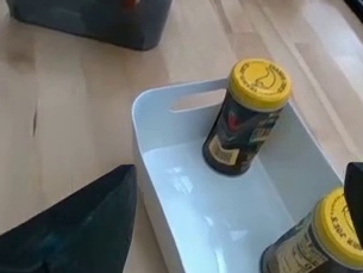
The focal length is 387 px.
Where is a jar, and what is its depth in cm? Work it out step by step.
Position in the image: (248, 113)
Edge pixels: (221, 105), (271, 130)
Size in the image = sqrt((271 - 221)^2 + (130 - 105)^2) = 56 px
True size: about 4.7 cm
Depth = focal length * true size / size in the image = 387 * 4.7 / 56 = 32.5 cm
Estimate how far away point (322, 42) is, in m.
0.549
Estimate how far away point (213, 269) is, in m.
0.311
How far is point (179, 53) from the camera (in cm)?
47.0
